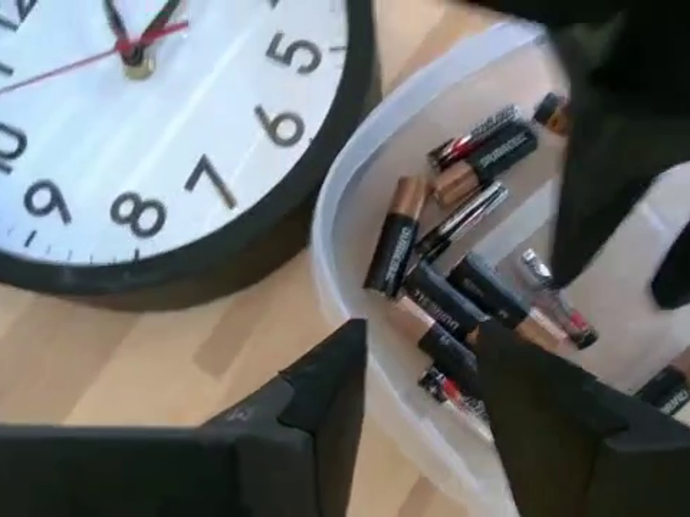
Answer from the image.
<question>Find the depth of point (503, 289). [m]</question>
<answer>The range from the camera to point (503, 289) is 0.173 metres.</answer>
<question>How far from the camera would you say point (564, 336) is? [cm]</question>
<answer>Looking through the camera, point (564, 336) is about 17.1 centimetres away.</answer>
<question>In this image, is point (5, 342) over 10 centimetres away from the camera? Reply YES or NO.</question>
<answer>YES</answer>
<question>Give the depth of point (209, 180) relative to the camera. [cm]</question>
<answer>The distance from the camera to point (209, 180) is 19.3 centimetres.</answer>
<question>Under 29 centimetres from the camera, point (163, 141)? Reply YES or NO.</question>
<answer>YES</answer>
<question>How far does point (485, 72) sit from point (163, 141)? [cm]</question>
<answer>distance from point (163, 141) to point (485, 72) is roughly 14.2 centimetres</answer>
